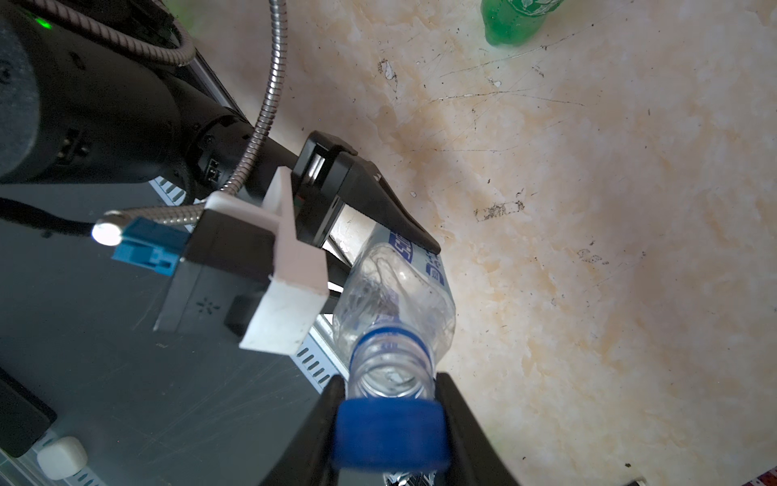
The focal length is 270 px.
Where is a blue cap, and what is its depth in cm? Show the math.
Location: (389, 432)
Opposite edges: (334, 434), (446, 434)
Span in pixels = 446 - 334 = 112 px
Real span ≈ 2.9 cm
Depth = focal length * real span / span in pixels = 270 * 2.9 / 112 = 7.0 cm
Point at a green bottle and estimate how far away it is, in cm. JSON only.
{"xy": [514, 19], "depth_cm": 23.7}
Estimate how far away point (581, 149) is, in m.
0.308
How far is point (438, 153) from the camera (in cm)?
31.0
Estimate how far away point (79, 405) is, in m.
0.367
